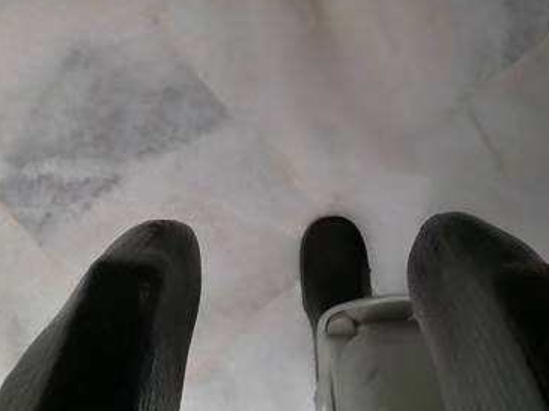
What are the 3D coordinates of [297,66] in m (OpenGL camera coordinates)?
(0.024, 0.147, -0.654)

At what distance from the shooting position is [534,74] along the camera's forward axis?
2.142ft

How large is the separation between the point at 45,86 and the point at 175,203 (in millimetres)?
190

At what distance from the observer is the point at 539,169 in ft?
2.145

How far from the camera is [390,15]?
0.653m

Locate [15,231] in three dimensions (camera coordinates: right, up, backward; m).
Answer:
(-0.281, -0.028, -0.660)

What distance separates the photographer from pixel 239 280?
2.151ft

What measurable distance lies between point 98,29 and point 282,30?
19.8cm

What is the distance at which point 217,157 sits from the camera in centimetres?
65.5

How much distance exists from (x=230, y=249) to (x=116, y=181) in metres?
0.143

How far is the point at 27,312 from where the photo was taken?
661 millimetres

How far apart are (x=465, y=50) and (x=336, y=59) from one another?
0.138m

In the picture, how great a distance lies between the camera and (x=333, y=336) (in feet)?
1.025

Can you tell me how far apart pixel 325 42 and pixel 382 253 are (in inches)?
9.15

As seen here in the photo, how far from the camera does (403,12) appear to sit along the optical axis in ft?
2.143

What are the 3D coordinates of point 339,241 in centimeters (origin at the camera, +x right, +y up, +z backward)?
(6.7, -3.8, -63.9)

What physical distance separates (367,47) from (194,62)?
185 millimetres

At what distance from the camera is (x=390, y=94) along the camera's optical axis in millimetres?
654
